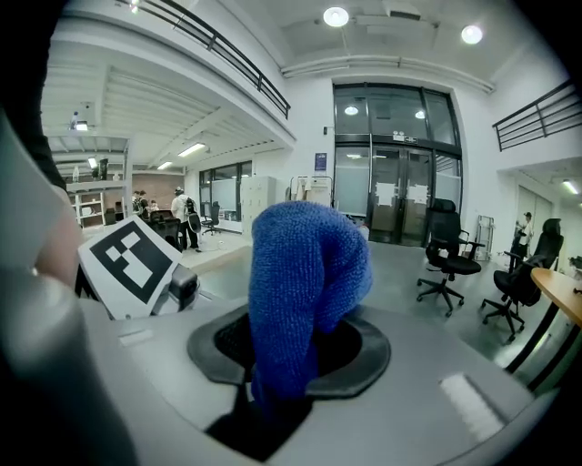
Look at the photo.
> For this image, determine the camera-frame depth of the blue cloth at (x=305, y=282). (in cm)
6.2
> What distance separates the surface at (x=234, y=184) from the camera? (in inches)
186.6
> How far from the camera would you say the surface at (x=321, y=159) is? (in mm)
3175
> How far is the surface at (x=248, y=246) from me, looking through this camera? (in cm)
336.9
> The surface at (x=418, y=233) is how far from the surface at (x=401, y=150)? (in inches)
83.0
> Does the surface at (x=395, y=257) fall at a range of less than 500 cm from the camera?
Yes
